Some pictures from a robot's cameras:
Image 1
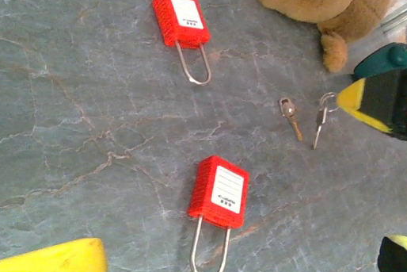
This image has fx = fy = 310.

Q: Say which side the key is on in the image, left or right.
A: Right.
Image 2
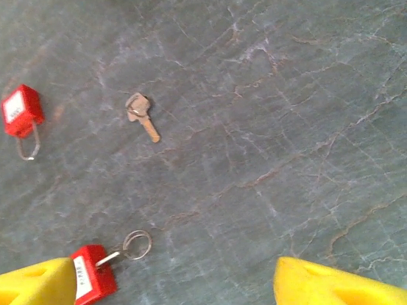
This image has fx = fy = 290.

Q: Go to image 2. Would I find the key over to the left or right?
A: Left.
